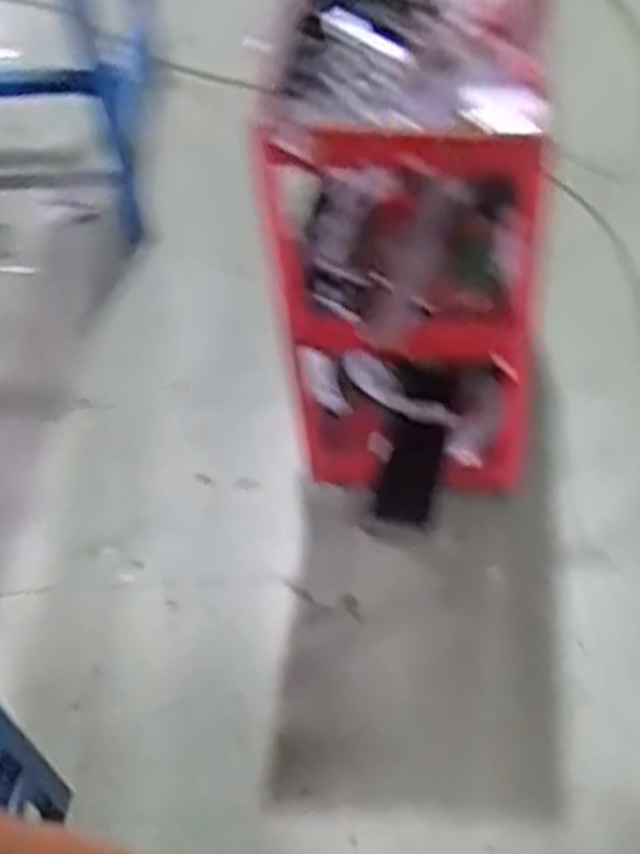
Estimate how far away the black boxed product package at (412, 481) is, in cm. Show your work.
Opposite edges: (422, 422), (396, 526)
Physical size ≈ 17.6 cm
Size in pixels = sqrt((422 - 396)^2 + (526 - 422)^2) = 107 px
Focal length ≈ 1000 px
Distance = focal length * physical size / size in pixels = 1000 * 17.6 / 107 = 164.5 cm
